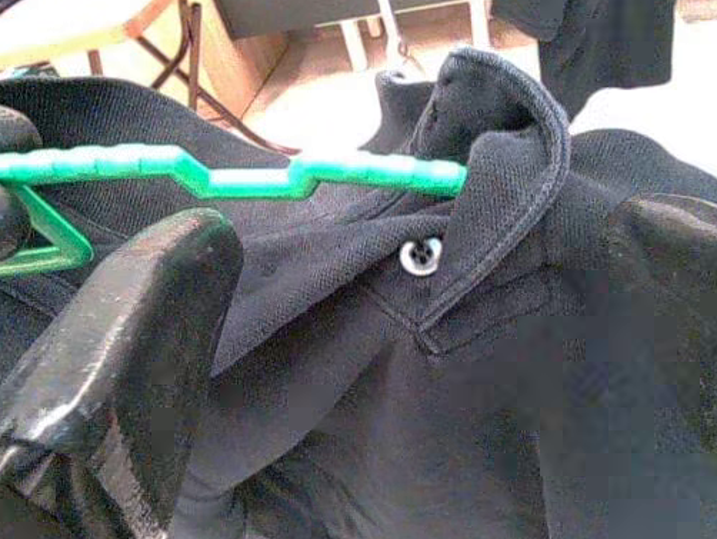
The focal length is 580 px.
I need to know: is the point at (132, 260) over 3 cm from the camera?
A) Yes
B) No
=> A)
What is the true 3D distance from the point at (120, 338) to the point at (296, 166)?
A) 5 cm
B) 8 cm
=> A)
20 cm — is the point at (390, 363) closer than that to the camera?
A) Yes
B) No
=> A)
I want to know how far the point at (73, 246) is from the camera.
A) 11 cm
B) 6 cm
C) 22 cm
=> A)
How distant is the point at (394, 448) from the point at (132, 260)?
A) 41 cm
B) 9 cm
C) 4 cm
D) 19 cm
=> B)
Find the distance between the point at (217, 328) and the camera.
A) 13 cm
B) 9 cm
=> B)
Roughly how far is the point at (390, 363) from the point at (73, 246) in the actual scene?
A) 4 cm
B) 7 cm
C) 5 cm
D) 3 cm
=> B)
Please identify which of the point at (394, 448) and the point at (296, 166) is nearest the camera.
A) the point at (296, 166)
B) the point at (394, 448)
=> A)
